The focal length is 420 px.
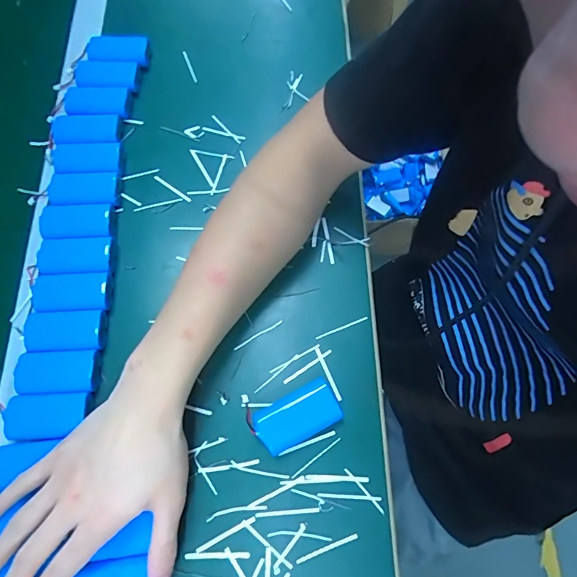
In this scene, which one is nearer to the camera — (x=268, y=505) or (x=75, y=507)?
(x=75, y=507)

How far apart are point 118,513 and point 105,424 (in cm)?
6.1

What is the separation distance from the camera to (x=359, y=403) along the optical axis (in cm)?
36.1

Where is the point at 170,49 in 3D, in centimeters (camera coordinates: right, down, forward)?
(-14.1, -28.4, 50.7)

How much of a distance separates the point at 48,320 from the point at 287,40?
438 mm

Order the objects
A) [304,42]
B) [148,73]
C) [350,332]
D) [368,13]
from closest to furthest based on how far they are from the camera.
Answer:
[350,332]
[148,73]
[304,42]
[368,13]

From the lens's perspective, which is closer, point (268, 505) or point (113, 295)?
point (268, 505)

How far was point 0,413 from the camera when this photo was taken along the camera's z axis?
1.161 ft

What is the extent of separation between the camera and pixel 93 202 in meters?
0.421

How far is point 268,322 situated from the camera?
39.2 cm

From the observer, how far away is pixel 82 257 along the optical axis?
15.79 inches

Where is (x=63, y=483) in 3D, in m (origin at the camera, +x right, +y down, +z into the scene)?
(-0.163, 0.142, 0.302)

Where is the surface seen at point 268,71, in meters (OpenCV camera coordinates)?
(-0.026, -0.280, 0.549)

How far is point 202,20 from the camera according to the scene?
51.1 cm

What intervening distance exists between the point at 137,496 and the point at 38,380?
14.5 cm

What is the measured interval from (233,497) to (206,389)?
90 millimetres

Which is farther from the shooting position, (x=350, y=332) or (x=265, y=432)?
(x=350, y=332)

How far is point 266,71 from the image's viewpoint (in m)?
0.548

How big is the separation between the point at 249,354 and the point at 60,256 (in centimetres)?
20.4

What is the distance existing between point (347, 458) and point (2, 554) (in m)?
0.264

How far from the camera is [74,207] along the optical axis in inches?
16.49

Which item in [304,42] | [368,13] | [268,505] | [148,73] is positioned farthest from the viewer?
[368,13]

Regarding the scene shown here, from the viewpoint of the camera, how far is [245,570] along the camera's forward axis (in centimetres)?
32.2
